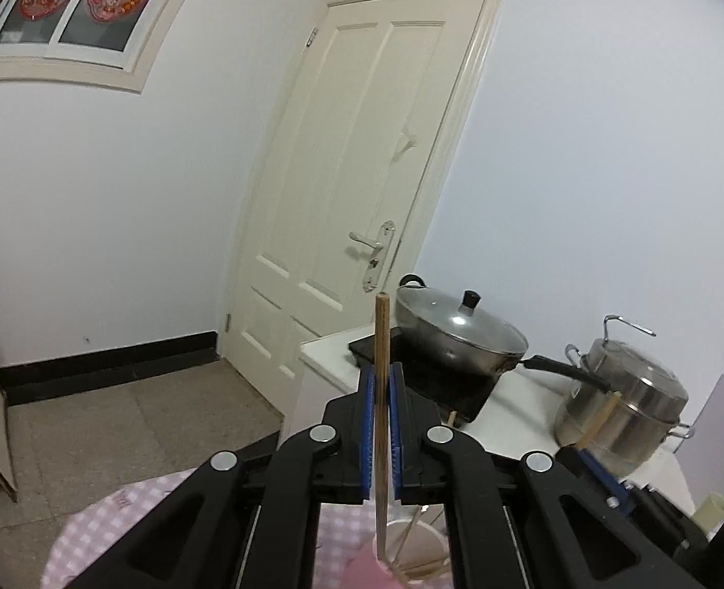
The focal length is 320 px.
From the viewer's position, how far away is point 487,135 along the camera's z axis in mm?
830

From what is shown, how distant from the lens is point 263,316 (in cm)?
148.3

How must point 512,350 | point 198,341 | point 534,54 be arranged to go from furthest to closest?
point 198,341 > point 534,54 > point 512,350

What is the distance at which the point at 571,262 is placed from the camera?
0.734 metres

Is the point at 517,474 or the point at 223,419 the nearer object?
the point at 517,474

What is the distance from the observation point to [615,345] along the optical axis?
1.626 feet

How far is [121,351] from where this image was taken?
124.8cm

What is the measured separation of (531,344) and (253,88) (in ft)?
5.169

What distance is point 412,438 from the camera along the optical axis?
3.14 inches

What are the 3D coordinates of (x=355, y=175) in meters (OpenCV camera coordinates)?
(-0.029, -0.434, 1.118)

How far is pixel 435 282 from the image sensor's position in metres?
0.976

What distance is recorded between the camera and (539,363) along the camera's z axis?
1.667 feet

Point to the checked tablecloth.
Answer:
(120, 516)

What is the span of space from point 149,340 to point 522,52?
2.028 m

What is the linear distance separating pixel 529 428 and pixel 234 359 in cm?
154.4

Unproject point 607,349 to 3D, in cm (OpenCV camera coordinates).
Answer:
(48.3, 11.0, 49.0)

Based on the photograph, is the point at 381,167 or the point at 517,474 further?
the point at 381,167

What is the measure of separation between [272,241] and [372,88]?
785 millimetres
